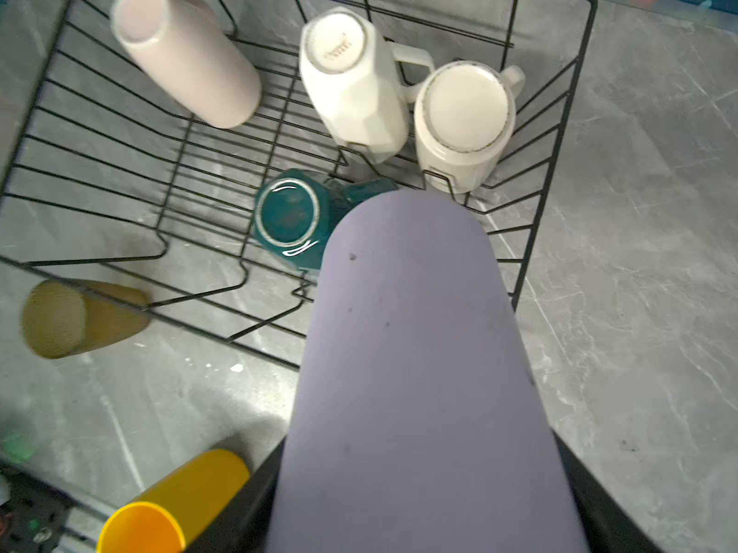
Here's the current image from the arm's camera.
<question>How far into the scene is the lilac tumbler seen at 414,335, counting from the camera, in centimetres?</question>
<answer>8.3 cm.</answer>
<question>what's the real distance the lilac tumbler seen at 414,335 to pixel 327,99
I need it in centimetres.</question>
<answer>21.8 cm.</answer>
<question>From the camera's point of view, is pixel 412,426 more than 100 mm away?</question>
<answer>No.</answer>
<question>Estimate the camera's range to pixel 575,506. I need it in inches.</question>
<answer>2.7 in.</answer>
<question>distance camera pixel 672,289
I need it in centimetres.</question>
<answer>28.4 cm.</answer>
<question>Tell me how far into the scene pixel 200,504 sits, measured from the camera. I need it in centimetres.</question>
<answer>7.9 cm.</answer>
